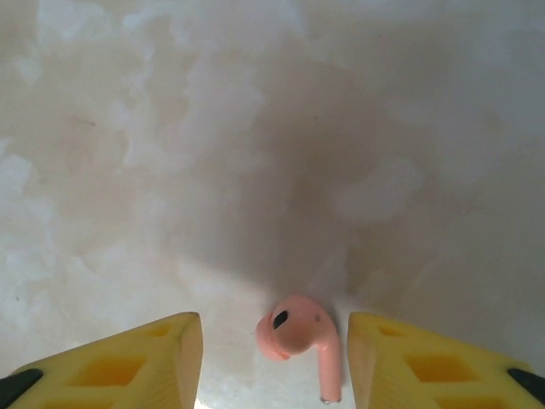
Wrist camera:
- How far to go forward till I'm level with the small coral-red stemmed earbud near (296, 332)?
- 6 mm.
